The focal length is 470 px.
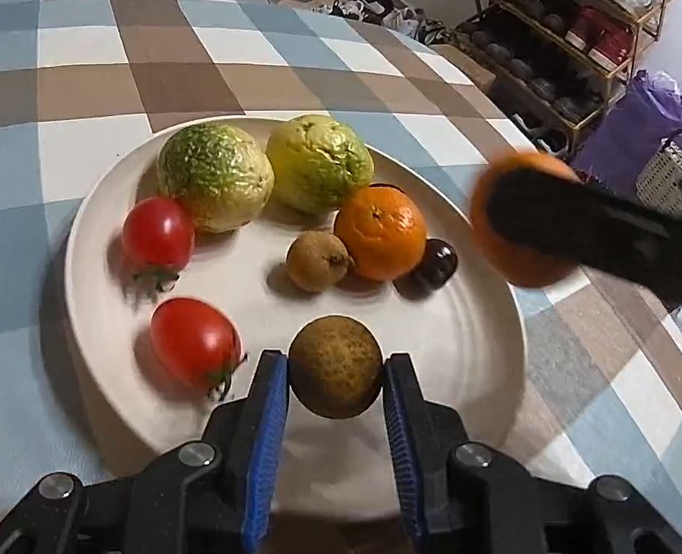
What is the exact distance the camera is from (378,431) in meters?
0.176

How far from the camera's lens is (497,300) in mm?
224

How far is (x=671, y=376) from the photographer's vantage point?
28.9 centimetres

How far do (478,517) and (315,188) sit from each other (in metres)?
0.167

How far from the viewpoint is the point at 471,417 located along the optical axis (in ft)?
0.611

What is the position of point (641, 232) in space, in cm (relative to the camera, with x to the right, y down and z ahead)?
(7.1, -0.9, 9.3)

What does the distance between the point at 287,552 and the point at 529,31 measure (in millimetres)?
1873

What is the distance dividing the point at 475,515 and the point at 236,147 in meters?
0.157

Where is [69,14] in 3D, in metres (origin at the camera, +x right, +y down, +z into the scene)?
(-0.222, -0.210, 0.287)

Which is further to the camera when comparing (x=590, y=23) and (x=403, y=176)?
(x=590, y=23)

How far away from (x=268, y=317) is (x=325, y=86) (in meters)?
0.230

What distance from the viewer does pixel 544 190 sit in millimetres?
108

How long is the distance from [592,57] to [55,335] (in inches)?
61.88

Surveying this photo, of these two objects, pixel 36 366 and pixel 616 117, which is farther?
pixel 616 117

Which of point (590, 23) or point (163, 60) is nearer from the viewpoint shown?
point (163, 60)

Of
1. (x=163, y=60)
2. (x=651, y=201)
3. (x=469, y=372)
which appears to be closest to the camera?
(x=469, y=372)

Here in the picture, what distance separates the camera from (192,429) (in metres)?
0.145

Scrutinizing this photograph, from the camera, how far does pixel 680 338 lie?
329 mm

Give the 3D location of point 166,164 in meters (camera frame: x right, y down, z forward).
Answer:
(-0.071, -0.045, 0.177)

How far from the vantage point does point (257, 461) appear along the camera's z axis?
83mm

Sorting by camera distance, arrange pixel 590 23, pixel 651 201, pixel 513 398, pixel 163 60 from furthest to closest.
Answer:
pixel 590 23 > pixel 651 201 > pixel 163 60 > pixel 513 398

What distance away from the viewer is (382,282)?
8.96 inches

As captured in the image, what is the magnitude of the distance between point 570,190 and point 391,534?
0.132 meters
